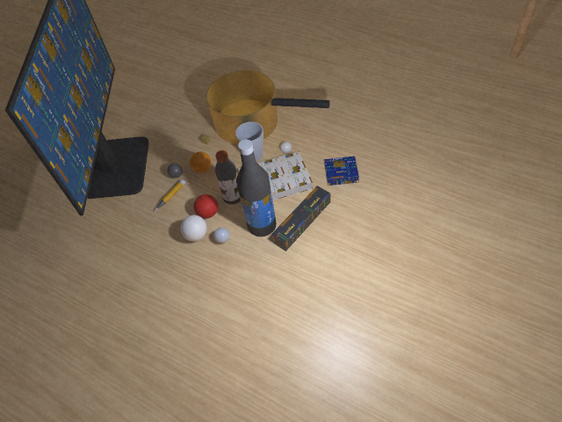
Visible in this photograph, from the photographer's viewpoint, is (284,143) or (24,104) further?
(284,143)

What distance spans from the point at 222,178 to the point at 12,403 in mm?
685

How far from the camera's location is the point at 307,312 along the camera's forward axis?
1.14 meters

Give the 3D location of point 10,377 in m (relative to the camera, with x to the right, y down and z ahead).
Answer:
(-0.605, 0.372, 1.113)

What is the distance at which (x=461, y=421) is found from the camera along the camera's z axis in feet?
3.22

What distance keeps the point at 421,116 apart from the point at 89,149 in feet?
3.07

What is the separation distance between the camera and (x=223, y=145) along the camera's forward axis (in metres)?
1.48

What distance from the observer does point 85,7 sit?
132.2 centimetres

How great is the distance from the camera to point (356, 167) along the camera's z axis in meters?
1.35

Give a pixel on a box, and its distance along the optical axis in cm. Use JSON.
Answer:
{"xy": [300, 218], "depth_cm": 124.8}

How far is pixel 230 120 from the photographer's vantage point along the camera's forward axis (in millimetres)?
1390

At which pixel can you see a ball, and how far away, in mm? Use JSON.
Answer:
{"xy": [221, 235], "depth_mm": 1244}

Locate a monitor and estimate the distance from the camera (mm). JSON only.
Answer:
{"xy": [74, 108], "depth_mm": 1192}

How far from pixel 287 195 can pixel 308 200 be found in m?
0.09

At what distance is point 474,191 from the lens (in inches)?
51.23

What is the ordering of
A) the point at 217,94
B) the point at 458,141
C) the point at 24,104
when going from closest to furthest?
1. the point at 24,104
2. the point at 458,141
3. the point at 217,94

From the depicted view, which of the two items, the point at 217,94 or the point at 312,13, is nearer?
the point at 217,94

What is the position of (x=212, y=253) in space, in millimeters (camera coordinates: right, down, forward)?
(-172, 108, 1258)

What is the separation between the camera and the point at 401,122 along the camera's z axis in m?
1.47

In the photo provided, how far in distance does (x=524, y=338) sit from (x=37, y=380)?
3.502ft
